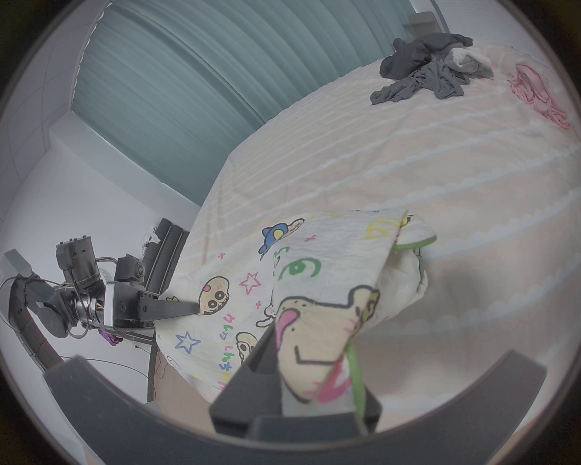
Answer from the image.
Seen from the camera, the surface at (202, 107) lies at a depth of 111.0 cm.
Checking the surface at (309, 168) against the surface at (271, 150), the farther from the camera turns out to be the surface at (271, 150).
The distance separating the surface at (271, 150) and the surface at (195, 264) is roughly 53.8 cm.
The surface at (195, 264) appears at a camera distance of 50.9 cm.
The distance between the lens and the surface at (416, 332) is 11.0 cm.
